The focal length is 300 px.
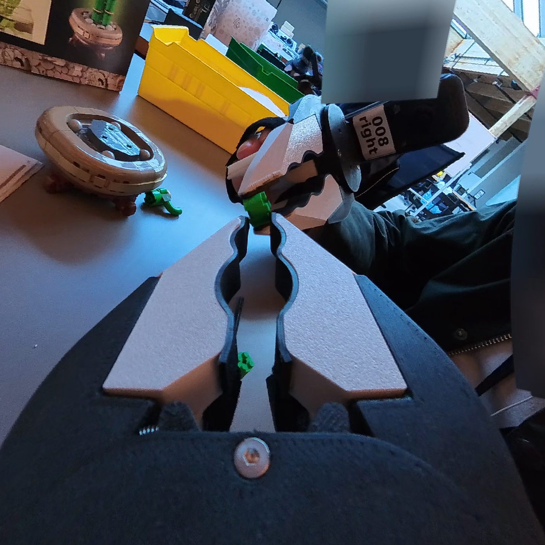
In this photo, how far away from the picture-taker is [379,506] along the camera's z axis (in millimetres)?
49

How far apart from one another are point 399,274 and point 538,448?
24.7 cm

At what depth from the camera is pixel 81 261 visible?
0.220 metres

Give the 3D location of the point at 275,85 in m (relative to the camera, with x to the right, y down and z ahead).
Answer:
(0.009, -0.481, 0.733)

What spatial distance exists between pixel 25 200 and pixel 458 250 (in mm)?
451

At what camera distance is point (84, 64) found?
0.364 m

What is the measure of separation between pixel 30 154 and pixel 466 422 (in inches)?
13.45

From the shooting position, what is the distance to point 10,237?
198 mm

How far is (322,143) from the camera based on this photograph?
224mm

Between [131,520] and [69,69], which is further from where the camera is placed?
[69,69]

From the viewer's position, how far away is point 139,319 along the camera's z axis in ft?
0.267

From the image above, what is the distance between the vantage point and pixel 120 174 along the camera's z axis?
0.229m

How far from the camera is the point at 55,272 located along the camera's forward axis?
20.3 centimetres

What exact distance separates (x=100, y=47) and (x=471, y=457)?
517 mm

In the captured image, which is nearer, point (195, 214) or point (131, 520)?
point (131, 520)

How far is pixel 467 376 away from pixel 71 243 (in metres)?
0.386

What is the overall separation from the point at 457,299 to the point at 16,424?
1.257 feet

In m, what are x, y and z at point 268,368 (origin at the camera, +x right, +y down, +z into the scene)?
(-0.004, 0.078, 0.263)

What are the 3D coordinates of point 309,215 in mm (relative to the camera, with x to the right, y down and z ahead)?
(23, -36, 183)

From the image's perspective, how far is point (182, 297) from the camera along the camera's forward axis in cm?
8.8
